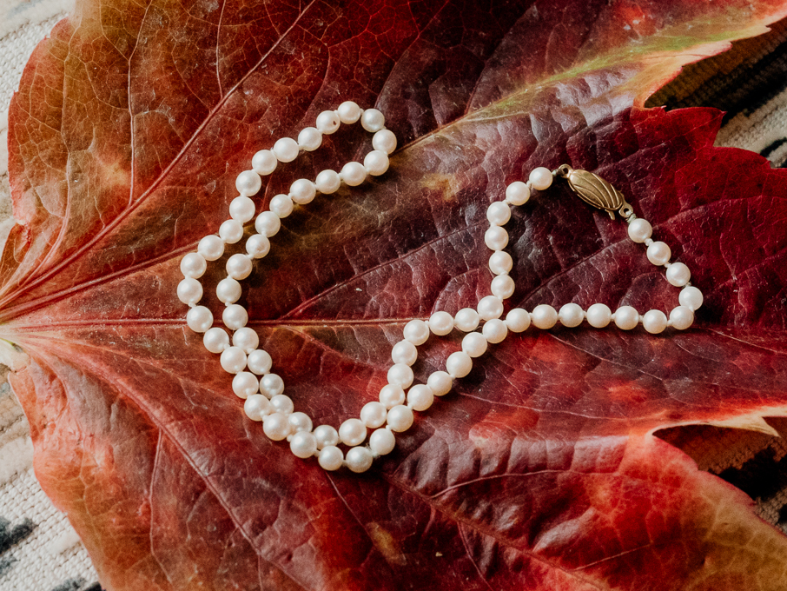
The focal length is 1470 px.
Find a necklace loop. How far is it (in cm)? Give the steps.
Position in the image: (415, 335)
Edge pixels: (190, 315), (685, 270)
Span in the image = √((685 − 190)² + (315 − 270)²) = 497 px
Actual span ≈ 10.1 cm
Distance from the camera = focal length × actual span ÷ span in the image = 1470 × 10.1 ÷ 497 = 29.9 cm
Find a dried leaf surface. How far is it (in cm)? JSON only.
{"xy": [544, 418], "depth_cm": 29.4}
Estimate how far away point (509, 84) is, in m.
0.304
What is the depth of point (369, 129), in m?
0.307
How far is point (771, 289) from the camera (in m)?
0.297
